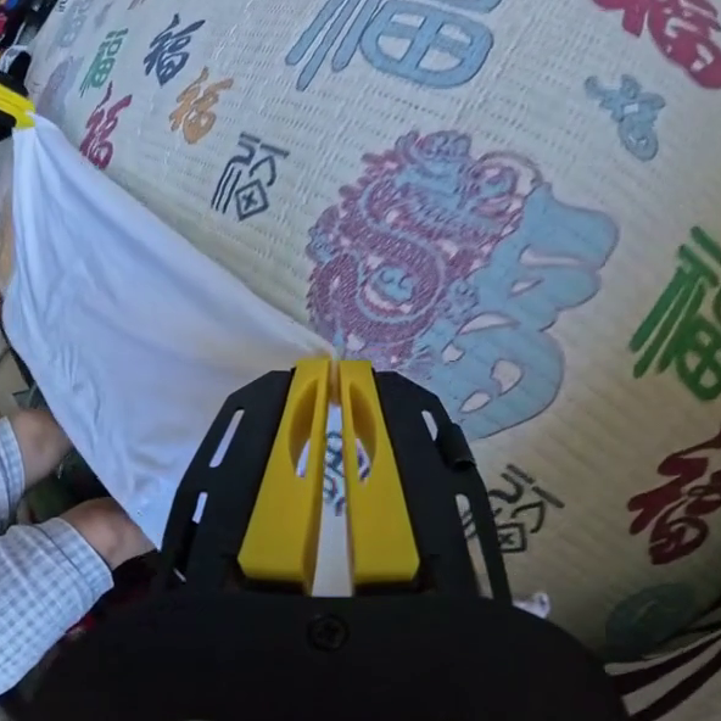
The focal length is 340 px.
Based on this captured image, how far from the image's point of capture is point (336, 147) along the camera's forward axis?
0.638 ft

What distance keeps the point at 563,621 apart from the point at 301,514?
31.4 cm

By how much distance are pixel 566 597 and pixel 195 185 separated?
45.1 cm

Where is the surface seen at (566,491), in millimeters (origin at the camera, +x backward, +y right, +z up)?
(-199, 141, -87)

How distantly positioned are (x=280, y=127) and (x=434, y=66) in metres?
0.11

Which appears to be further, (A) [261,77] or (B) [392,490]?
(A) [261,77]

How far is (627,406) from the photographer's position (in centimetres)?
17.7

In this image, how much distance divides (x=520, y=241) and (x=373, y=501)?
0.17 m

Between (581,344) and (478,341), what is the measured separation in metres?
0.06

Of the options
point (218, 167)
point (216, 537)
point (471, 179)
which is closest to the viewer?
point (216, 537)

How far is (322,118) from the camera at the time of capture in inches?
7.57

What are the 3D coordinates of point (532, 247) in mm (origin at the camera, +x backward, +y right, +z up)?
(-175, 98, 64)

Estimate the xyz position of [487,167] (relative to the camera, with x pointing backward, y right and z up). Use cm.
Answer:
(-17.2, 7.4, 11.0)

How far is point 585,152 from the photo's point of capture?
0.502ft

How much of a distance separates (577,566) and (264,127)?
0.40 metres

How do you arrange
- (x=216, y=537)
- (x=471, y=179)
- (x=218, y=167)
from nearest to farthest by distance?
(x=216, y=537) → (x=471, y=179) → (x=218, y=167)

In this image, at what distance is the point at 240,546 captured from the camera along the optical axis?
6.0 centimetres

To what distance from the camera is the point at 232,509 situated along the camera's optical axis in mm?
66

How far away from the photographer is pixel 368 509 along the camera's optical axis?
2.71 inches

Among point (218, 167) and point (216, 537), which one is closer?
point (216, 537)

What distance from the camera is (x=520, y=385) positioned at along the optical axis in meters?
0.19

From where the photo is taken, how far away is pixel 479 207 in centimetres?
17.9
